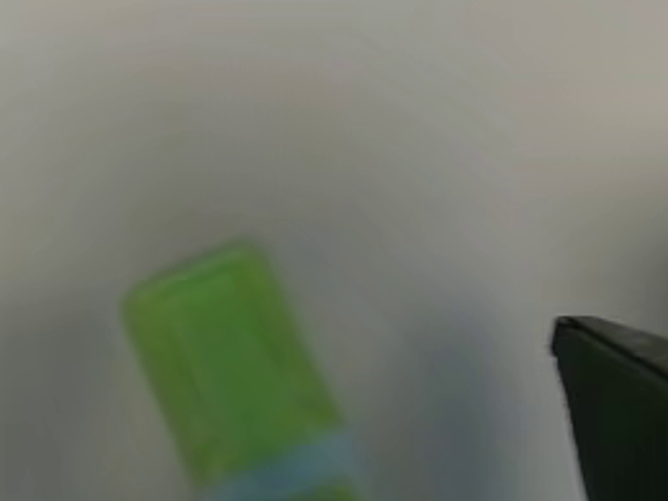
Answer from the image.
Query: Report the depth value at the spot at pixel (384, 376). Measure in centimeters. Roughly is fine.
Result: approximately 17 centimeters
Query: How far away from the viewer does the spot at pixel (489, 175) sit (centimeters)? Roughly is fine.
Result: approximately 18 centimeters
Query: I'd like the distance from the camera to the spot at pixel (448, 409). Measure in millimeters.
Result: approximately 169 millimeters
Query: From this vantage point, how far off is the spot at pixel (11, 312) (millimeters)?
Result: approximately 165 millimeters
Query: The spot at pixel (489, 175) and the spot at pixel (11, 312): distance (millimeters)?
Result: approximately 85 millimeters
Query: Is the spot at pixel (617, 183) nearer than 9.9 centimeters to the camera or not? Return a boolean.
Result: false
